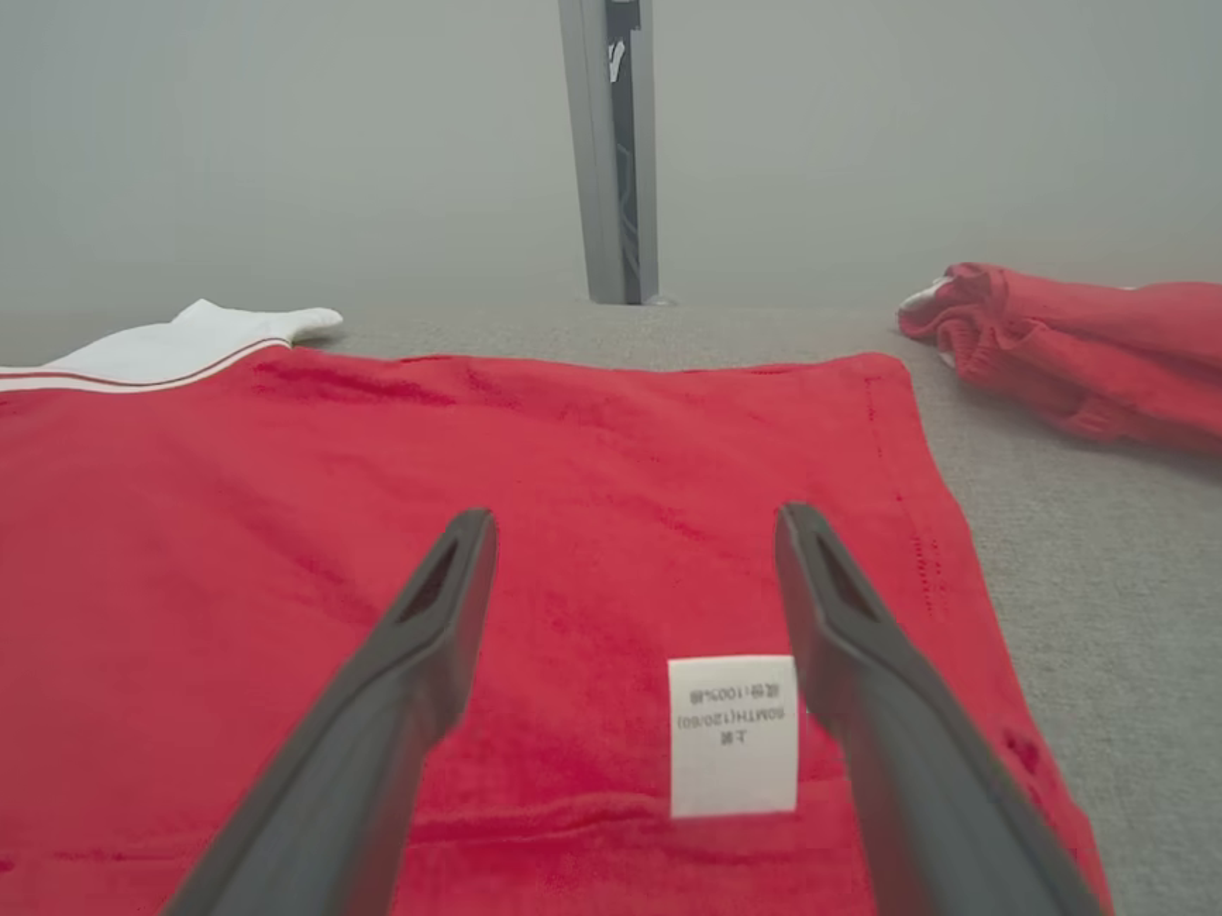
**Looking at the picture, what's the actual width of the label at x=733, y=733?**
I'd say 2.6 cm.

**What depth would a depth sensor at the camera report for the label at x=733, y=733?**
14.2 cm or so.

